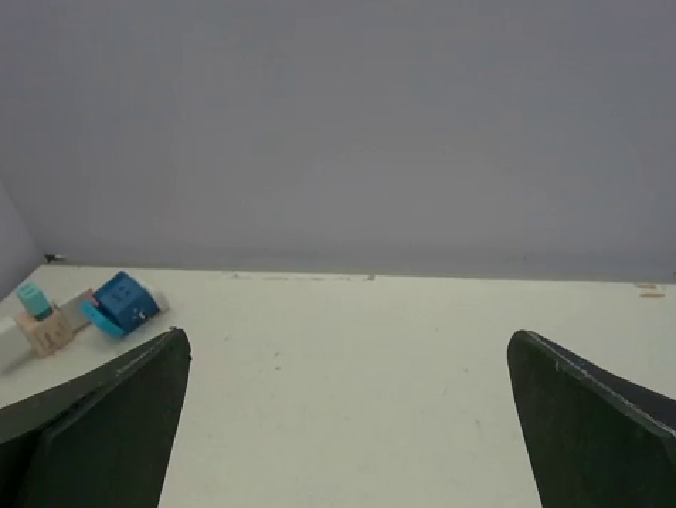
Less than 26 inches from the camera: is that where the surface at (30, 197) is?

Nope

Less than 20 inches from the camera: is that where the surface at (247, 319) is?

Nope

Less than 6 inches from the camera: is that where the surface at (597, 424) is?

Yep

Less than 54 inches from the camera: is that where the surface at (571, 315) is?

Yep

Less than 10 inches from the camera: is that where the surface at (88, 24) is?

Nope

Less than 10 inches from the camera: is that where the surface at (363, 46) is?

Nope

